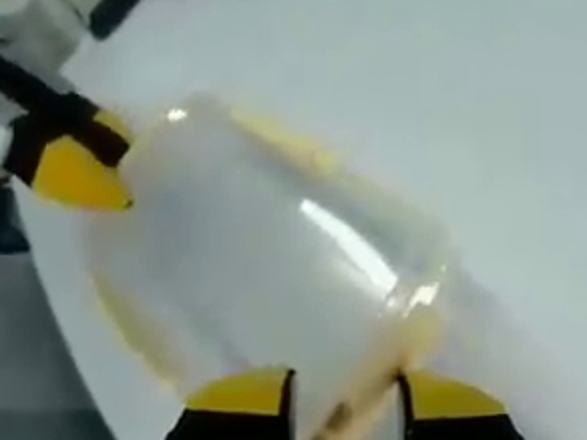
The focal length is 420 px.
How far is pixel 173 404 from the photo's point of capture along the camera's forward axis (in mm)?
243

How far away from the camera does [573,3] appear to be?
209mm

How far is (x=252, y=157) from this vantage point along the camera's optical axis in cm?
28.3

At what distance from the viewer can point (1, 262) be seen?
1.220 feet

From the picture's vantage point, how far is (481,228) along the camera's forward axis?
19.6 cm

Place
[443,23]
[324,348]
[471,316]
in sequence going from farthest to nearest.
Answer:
[443,23], [324,348], [471,316]

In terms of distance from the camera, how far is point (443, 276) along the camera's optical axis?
0.197m

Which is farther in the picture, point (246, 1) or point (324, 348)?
point (246, 1)

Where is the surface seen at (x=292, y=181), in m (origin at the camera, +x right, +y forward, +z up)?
(-0.001, 0.259, 0.023)

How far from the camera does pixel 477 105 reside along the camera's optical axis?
0.721ft

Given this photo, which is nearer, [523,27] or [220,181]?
[523,27]

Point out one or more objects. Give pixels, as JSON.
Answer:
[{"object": "yellow latch", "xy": [346, 434]}]

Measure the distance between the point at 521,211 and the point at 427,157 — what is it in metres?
0.061

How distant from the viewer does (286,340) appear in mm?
217

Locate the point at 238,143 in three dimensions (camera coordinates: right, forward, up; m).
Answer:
(-0.039, 0.295, 0.053)

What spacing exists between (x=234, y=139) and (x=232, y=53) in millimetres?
98

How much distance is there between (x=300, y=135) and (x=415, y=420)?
21.6 centimetres

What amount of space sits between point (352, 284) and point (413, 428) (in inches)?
5.47
